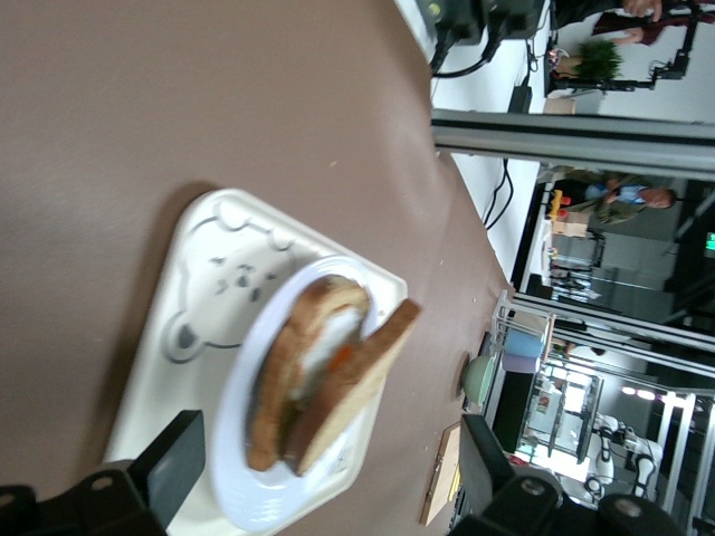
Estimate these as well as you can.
How much approach distance remains between the fingertips and the plate at (257, 499)? (Unit: meters) No need to be exact.
0.17 m
Gripper needs to face the plate at (257, 499). What's the shift across and up/down? (Unit: meters) No need to be exact.
Left: 0.07 m and down: 0.14 m
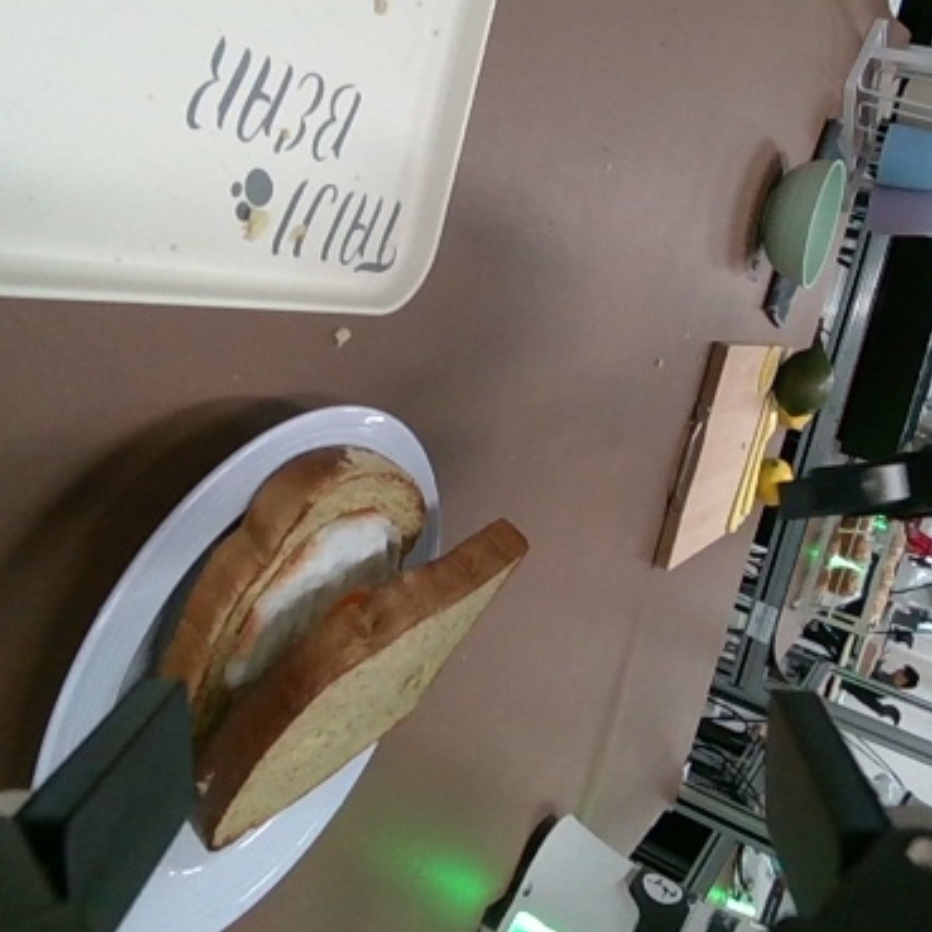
How much approach distance remains between the fingertips and the plate at (200, 890)? (Unit: meters) No need to be exact.
0.20 m
Gripper needs to face the plate at (200, 890). What's the shift across and up/down? (Unit: meters) No need to be exact.
Left: 0.12 m and down: 0.16 m
